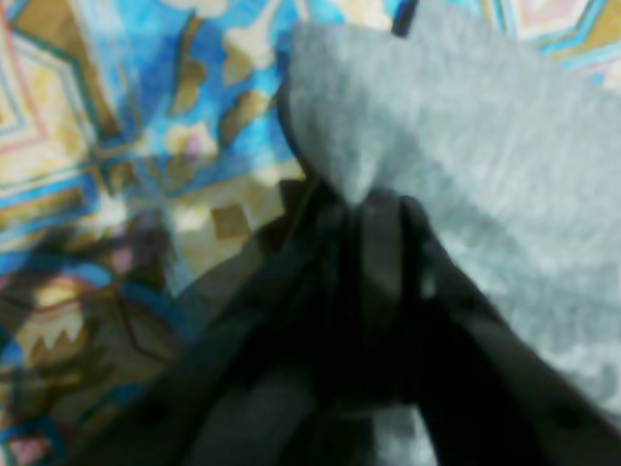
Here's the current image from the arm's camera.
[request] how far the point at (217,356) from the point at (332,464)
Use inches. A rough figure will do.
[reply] 2 in
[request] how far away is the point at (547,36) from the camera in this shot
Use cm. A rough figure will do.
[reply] 13 cm
